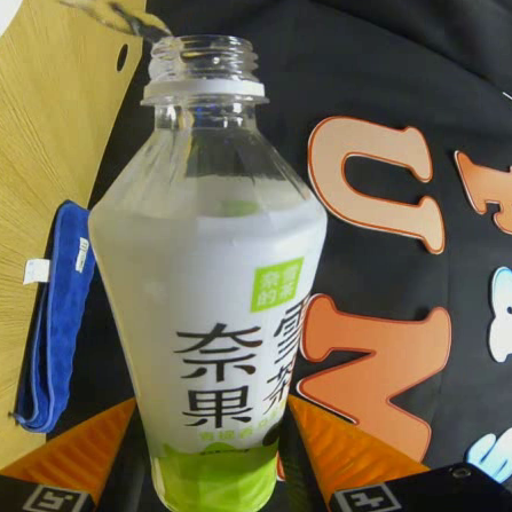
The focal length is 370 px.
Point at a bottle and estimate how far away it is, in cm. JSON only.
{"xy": [209, 220], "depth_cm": 7.1}
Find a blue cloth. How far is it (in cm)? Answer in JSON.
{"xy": [71, 254], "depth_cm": 46.9}
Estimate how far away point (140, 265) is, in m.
0.075
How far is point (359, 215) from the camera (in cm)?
57.7
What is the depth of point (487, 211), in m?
0.669
